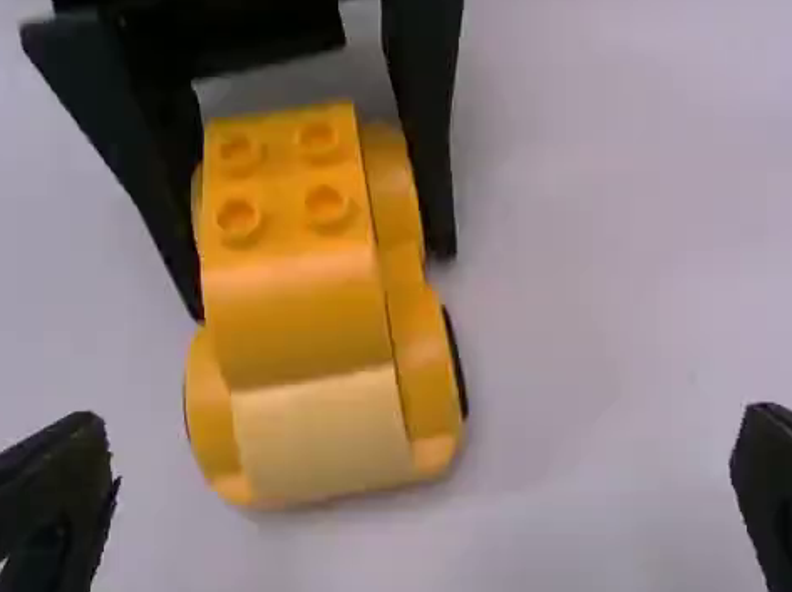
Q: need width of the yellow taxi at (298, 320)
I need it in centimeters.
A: roughly 4.8 centimeters
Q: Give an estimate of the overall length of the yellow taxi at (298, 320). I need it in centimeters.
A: roughly 8.4 centimeters
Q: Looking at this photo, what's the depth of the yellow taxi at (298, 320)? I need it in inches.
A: roughly 4.9 inches
